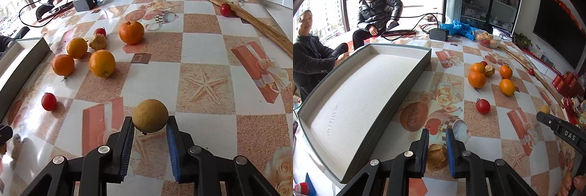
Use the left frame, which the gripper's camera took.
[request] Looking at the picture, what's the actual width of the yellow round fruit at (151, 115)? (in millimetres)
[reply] 26 mm
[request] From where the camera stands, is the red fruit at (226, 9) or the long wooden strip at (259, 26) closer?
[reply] The long wooden strip
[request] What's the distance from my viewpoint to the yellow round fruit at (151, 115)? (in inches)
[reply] 4.0 in
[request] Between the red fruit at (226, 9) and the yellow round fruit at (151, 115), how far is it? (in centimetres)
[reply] 23.5 cm
